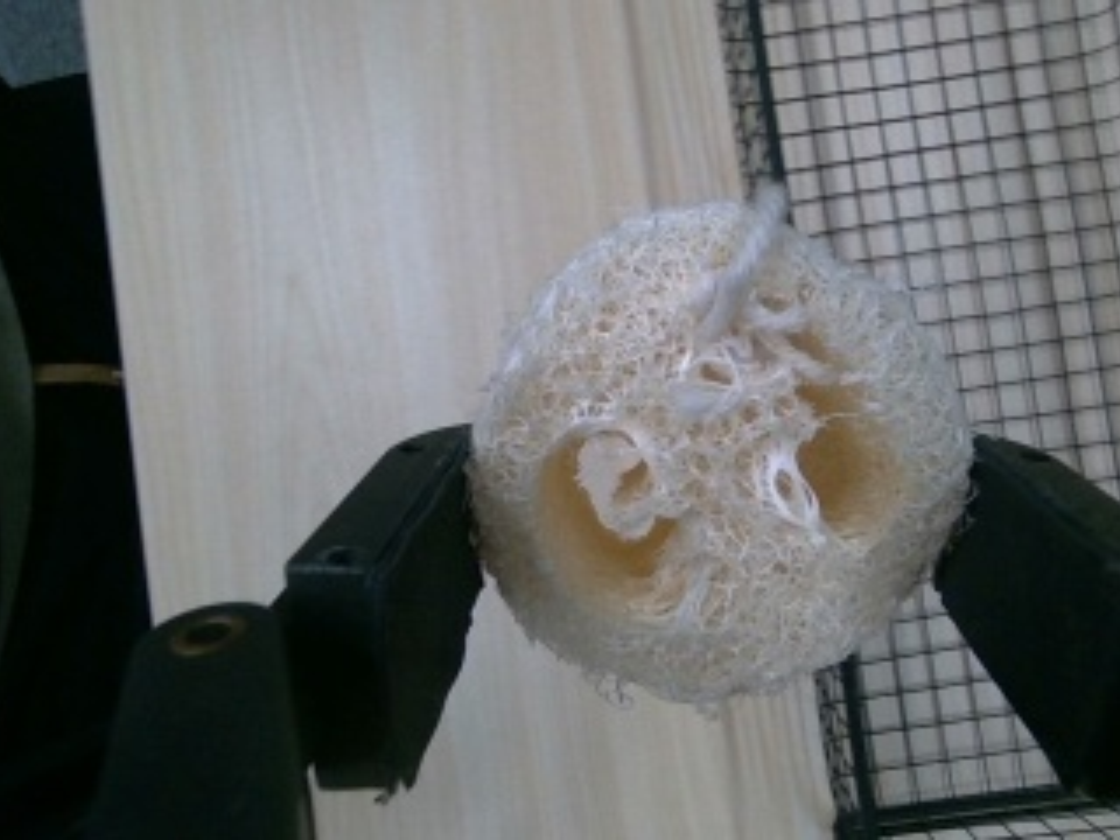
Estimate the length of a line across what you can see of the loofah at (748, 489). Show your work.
Actual size ≈ 4.9 cm
Opposite edges: (529, 314), (895, 607)
Size in pixels = sqrt((895 - 529)^2 + (607 - 314)^2) = 469 px
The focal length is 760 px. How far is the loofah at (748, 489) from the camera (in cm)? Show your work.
Distance from the camera = focal length * actual size / size in pixels = 760 * 4.9 / 469 = 7.9 cm
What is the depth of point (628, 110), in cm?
28.9
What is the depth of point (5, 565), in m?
0.369
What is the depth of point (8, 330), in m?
0.376
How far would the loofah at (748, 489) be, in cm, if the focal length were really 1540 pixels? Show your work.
Distance from the camera = focal length * actual size / size in pixels = 1540 * 4.9 / 469 = 16.1 cm
